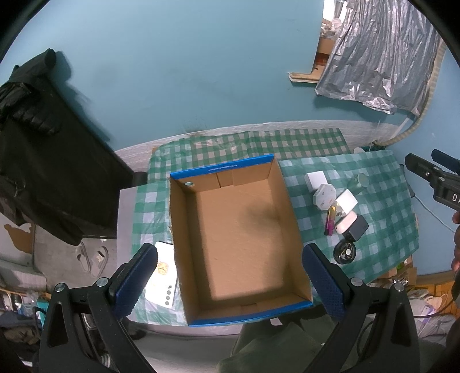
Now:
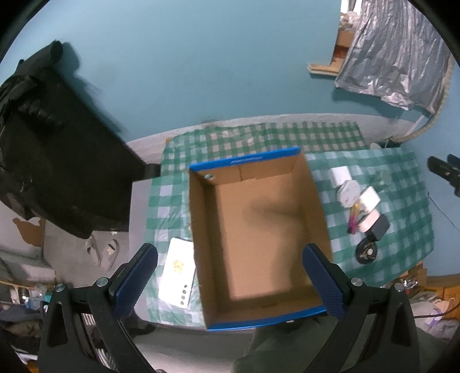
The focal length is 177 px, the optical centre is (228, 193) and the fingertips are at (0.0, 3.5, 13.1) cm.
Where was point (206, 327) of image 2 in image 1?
[188, 324]
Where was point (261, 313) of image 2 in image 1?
[240, 311]
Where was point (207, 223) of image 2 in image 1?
[188, 227]
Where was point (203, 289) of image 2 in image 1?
[184, 289]
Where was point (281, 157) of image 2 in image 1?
[256, 164]
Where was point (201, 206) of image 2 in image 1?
[183, 211]
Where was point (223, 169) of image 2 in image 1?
[201, 176]
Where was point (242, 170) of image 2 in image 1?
[220, 177]
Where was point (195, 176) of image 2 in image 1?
[176, 183]
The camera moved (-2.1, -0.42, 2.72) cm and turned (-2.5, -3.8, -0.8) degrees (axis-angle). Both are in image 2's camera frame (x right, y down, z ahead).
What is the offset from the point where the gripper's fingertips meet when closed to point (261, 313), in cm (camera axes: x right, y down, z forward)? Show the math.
Same point in image 1: (240, 311)
Lens distortion: too large to triangulate
Estimated depth ≈ 26.9 cm
Right of the camera ≈ 6.1 cm
Down from the camera ≈ 22.3 cm
From the fingertips = (right, down, depth) − fingertips = (6.1, 22.3, 26.9) − (0.0, 3.5, 13.1) = (6.1, 18.8, 13.8) cm
Would the fingertips close on that exact spot? no
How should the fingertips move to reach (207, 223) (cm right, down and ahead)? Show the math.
Same point in image 1: (188, 227)
Lens distortion: small
Corrected for the turn = (188, 227) rotated by (2.5, 3.8, 0.8) degrees = (200, 218)
Disparity in x = 200 − 207 = -7 px, too small to triangulate
Estimated depth ≈ 38.0 cm
Right of the camera ≈ -4.6 cm
Down from the camera ≈ 6.6 cm
From the fingertips = (right, down, depth) − fingertips = (-4.6, 6.6, 38.0) − (0.0, 3.5, 13.1) = (-4.6, 3.1, 24.9) cm
Would the fingertips close on that exact spot? no
